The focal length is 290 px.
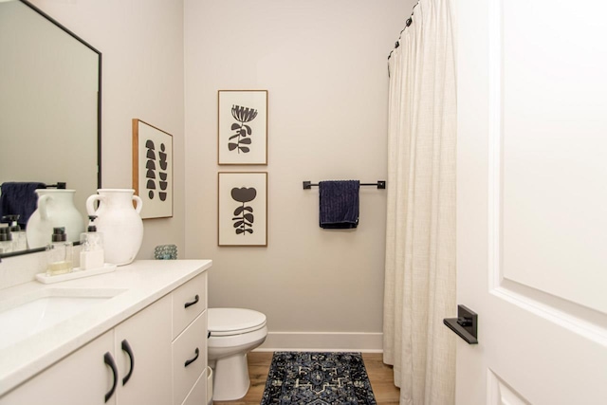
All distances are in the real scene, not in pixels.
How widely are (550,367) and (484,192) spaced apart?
0.33 m

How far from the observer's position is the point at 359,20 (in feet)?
7.15

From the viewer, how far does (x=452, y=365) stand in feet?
4.09

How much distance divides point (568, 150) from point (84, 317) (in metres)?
1.00

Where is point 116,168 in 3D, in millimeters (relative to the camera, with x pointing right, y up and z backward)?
(-930, 170, -1435)

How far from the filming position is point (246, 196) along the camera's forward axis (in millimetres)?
2203

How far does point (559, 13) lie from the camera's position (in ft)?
1.51

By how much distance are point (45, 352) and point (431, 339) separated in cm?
141

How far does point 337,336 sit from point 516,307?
1.87 metres

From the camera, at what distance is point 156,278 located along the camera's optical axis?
1.04 meters

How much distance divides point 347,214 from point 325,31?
1396mm

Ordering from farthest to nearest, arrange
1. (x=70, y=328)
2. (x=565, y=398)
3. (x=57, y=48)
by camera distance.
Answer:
(x=57, y=48) > (x=70, y=328) > (x=565, y=398)

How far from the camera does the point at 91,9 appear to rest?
1.27 m

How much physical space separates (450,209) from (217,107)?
1780 mm

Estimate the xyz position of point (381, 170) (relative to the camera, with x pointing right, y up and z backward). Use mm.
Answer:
(597, 246, -2205)

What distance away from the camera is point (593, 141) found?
0.41 meters

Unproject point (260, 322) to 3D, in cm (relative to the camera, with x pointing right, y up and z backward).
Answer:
(-25, -70, -168)

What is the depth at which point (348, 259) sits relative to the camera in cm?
221

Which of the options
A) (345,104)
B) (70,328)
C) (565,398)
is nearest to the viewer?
(565,398)

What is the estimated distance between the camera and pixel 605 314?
39 centimetres

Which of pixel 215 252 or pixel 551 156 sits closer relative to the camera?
pixel 551 156

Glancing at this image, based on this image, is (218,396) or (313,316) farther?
(313,316)

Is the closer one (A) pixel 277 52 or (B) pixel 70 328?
(B) pixel 70 328
